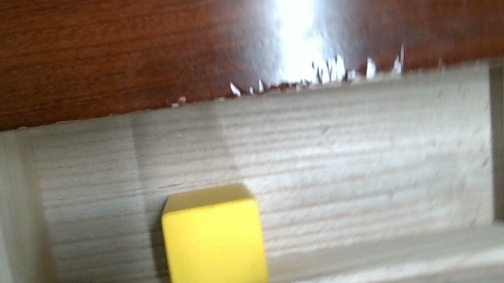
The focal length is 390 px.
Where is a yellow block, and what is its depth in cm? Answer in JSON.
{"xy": [213, 237], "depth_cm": 19.9}
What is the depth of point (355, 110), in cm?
24.9
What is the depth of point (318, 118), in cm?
24.7
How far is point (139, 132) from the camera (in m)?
0.24
